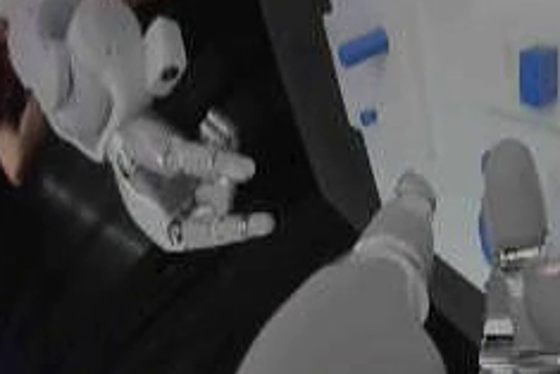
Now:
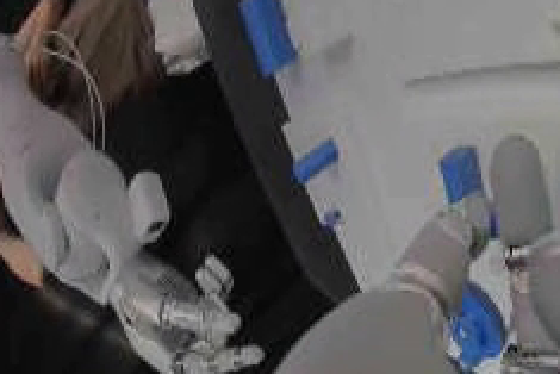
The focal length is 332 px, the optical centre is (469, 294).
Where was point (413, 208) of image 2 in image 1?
[465, 111]
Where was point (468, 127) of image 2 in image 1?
[551, 28]
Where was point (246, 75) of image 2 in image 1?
out of view
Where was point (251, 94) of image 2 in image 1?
out of view
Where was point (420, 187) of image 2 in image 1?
[479, 87]
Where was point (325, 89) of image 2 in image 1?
out of view
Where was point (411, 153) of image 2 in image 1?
[476, 50]
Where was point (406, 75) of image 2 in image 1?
out of view
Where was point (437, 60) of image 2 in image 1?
out of view
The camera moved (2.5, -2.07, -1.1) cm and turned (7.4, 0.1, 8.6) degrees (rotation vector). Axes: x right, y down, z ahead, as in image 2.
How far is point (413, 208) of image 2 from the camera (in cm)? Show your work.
In image 1: (465, 111)
Lens distortion: too large to triangulate
Depth by eye ≈ 23.8 cm
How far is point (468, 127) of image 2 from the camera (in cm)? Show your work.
In image 1: (551, 28)
Lens distortion: too large to triangulate
Depth by eye ≈ 16.1 cm
